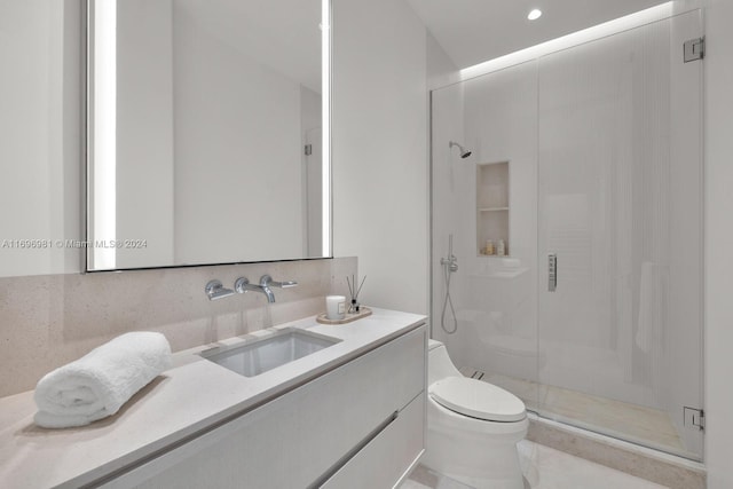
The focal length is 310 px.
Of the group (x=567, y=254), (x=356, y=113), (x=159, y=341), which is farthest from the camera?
(x=567, y=254)

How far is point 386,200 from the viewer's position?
1.84 m

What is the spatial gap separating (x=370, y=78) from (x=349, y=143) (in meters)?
0.42

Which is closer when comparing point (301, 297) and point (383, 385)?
point (383, 385)

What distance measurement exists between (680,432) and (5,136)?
9.61 feet

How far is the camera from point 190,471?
0.57 meters

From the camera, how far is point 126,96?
2.83 ft

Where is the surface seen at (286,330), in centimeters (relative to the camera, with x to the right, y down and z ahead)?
(-31, 33, 120)

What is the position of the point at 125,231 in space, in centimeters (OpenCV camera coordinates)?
(-67, -4, 86)

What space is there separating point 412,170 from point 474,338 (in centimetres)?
131

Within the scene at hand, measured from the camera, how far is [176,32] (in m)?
0.97

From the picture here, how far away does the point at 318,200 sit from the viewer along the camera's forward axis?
1.48 metres

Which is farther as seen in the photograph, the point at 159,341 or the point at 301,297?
the point at 301,297

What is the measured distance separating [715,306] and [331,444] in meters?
1.87

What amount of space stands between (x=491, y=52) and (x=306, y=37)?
1.71 meters

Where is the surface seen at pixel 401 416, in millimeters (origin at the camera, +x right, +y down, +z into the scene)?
(137, 672, 1208)

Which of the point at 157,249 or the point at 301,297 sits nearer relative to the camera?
the point at 157,249

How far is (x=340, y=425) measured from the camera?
0.90m

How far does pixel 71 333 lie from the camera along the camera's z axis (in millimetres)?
761

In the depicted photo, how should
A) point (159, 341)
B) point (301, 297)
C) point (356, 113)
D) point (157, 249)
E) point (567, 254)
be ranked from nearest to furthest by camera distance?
point (159, 341) → point (157, 249) → point (301, 297) → point (356, 113) → point (567, 254)

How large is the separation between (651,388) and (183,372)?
2386 millimetres

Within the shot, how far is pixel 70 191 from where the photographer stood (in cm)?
78

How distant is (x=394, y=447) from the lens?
46.0 inches
